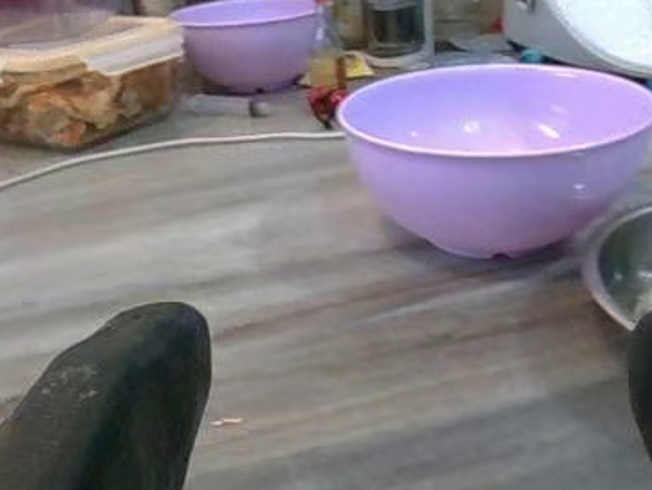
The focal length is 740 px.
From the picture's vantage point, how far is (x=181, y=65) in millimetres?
621

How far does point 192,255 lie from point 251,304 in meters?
0.062

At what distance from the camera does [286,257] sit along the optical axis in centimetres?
35.2

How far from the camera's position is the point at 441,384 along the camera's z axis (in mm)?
252

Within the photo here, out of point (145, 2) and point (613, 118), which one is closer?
point (613, 118)

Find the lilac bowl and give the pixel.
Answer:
[501, 149]

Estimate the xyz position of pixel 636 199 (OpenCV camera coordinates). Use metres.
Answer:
(0.161, -0.023, 0.374)

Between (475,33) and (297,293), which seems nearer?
(297,293)

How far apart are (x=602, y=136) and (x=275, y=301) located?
0.553 ft

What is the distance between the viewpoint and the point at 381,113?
367 millimetres

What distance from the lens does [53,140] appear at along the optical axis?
21.10 inches

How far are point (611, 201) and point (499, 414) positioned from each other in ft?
0.372

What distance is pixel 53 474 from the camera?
61mm

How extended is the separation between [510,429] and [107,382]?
180mm

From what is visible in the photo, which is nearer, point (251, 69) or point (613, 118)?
point (613, 118)

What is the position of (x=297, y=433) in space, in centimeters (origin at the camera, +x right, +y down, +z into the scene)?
(-1.0, 6.2, 23.7)

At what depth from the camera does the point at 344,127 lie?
0.314 metres

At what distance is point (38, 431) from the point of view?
0.066m
